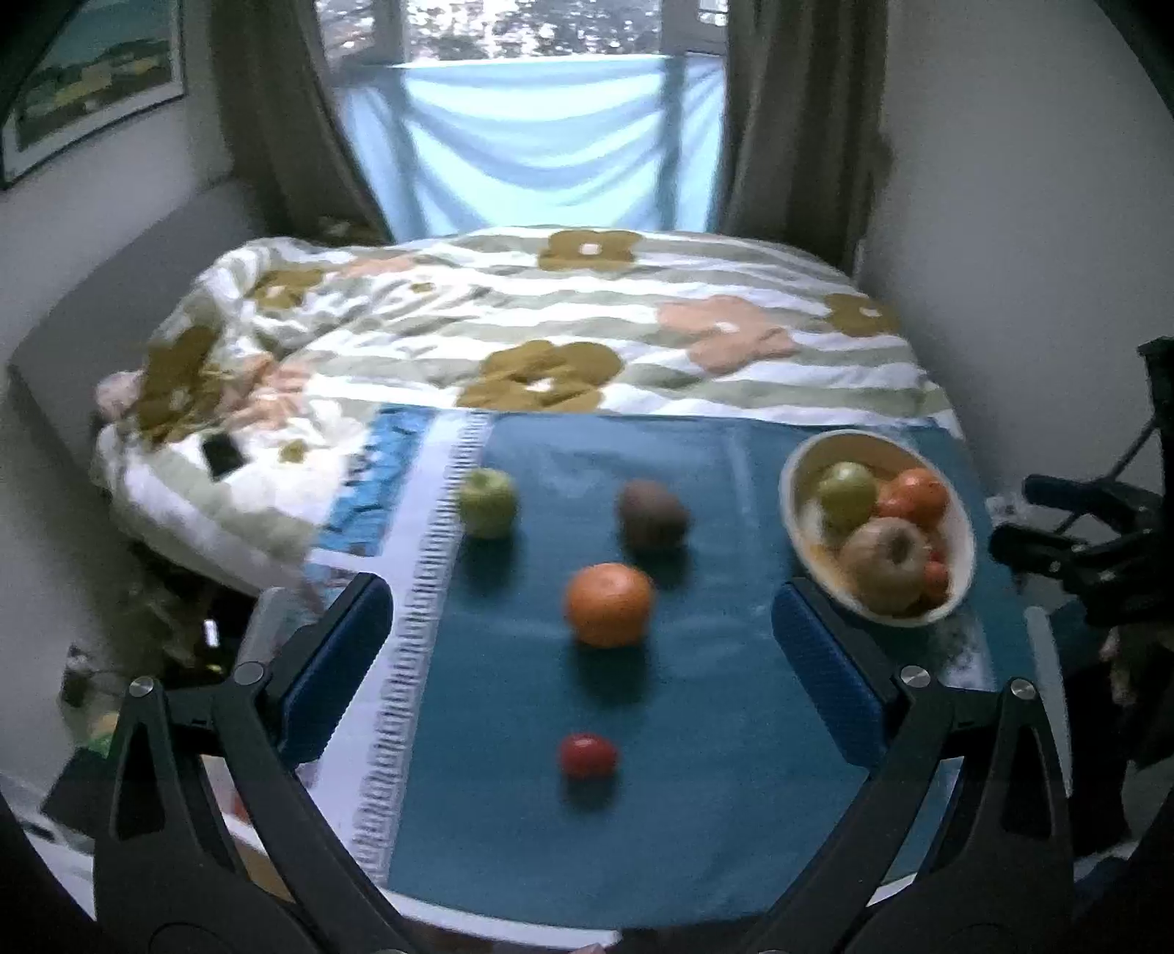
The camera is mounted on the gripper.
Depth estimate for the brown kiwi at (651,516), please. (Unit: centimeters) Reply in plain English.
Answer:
Along the camera's viewing axis, the brown kiwi at (651,516) is 32.0 centimeters out.
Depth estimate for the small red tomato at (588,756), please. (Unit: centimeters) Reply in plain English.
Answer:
Along the camera's viewing axis, the small red tomato at (588,756) is 21.4 centimeters out.
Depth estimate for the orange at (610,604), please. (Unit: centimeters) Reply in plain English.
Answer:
Along the camera's viewing axis, the orange at (610,604) is 26.1 centimeters out.
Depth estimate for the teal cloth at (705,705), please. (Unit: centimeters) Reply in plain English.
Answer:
Along the camera's viewing axis, the teal cloth at (705,705) is 25.2 centimeters out.
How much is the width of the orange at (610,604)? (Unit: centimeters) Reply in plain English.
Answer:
The span of the orange at (610,604) from edge to edge is 5.5 centimeters.
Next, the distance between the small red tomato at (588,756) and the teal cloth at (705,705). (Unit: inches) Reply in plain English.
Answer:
The vector from the small red tomato at (588,756) to the teal cloth at (705,705) has a length of 3.4 inches.
